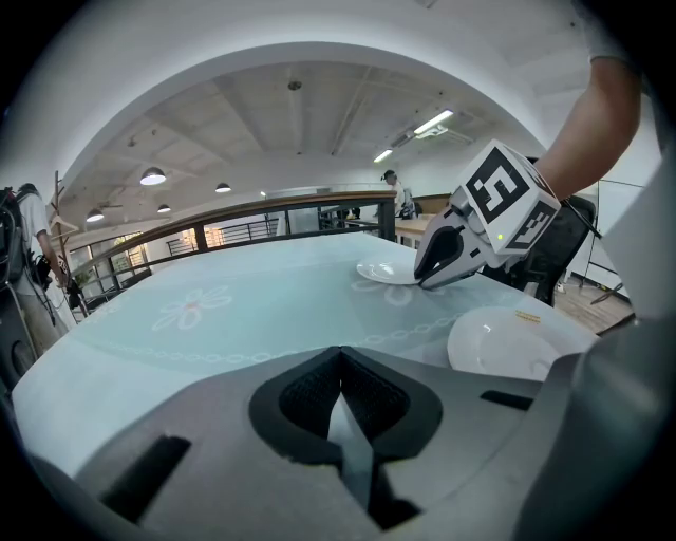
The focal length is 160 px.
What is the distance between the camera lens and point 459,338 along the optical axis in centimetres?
11.4

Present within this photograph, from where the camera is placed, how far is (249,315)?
193mm

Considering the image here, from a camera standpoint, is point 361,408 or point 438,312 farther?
point 438,312

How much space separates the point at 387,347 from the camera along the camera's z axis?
0.132m

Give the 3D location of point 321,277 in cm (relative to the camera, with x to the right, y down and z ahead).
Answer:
(-2.9, 1.8, 30.2)

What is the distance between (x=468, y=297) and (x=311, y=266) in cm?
30.6

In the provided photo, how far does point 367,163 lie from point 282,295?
22.245 ft

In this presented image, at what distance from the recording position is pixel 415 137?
307.8 centimetres

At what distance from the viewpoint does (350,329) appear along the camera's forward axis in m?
0.161

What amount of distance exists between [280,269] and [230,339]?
0.227 metres

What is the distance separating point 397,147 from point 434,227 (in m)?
5.265

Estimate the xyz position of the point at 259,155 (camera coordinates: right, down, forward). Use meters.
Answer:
(-2.745, -3.999, 4.627)

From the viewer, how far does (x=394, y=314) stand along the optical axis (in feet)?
0.579

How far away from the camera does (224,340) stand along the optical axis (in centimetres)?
14.7

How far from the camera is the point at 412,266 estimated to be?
11.82 inches

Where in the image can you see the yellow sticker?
[526,316]

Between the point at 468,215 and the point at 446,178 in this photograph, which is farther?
the point at 446,178

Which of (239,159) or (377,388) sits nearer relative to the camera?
(377,388)
